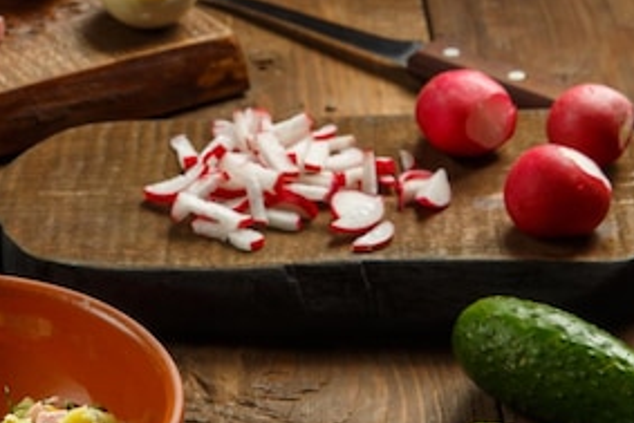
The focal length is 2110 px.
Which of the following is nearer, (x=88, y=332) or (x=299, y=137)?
(x=88, y=332)

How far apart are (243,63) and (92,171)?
428 millimetres

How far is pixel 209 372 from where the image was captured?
213 centimetres

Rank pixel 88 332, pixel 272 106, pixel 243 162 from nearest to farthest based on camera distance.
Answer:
pixel 88 332, pixel 243 162, pixel 272 106

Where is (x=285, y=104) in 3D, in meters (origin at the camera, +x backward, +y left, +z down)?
(-2.69, 0.04, -0.14)

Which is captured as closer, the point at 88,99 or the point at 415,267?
the point at 415,267

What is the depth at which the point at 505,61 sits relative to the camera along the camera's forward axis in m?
2.69

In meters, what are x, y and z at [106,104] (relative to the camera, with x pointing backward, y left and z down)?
(-2.60, 0.26, -0.13)

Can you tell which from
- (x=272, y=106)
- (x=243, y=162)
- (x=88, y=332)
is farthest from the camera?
(x=272, y=106)

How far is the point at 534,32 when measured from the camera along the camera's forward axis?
2.91 metres

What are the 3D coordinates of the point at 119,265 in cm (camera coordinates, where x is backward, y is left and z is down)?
(-216, 20, 6)

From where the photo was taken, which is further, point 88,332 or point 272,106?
point 272,106

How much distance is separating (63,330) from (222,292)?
28 cm

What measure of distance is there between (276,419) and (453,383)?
0.62ft

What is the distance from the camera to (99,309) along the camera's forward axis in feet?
6.15

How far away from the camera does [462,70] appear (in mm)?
2449

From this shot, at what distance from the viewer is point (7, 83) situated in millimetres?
2538

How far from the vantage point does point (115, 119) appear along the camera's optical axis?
8.59 ft

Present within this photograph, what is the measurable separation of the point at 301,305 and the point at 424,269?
0.43ft

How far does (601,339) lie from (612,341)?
11 mm

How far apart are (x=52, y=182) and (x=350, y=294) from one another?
38cm

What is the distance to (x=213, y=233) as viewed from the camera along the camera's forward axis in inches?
86.8

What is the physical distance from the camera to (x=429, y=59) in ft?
8.88
